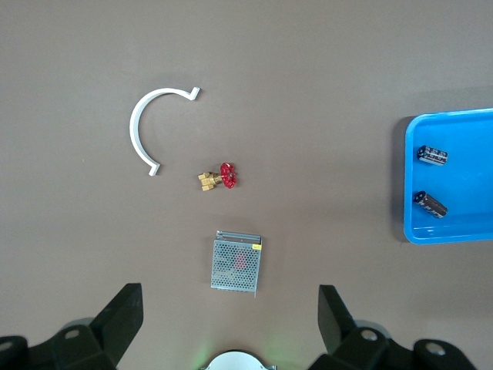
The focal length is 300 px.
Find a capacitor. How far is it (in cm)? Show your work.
Pixel: (431, 204)
Edges: (415, 194), (445, 214)
Apparent span = sqrt((445 - 415)^2 + (214 - 194)^2) = 36 px
Physical span: about 7.1 cm
Distance from the camera = focal length * physical span / apparent span = 300 * 7.1 / 36 = 59.2 cm
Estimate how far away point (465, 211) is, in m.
0.627
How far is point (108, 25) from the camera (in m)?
0.574
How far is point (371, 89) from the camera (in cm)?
58.5
